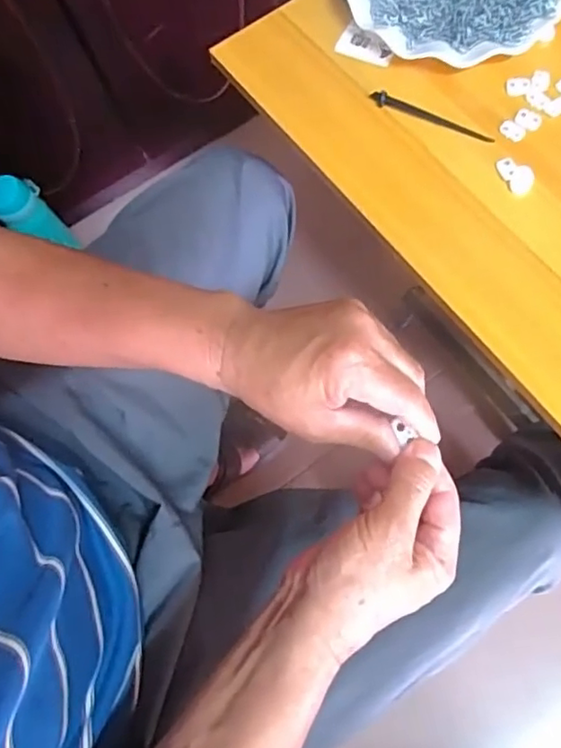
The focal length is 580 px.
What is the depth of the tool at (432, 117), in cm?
46.5
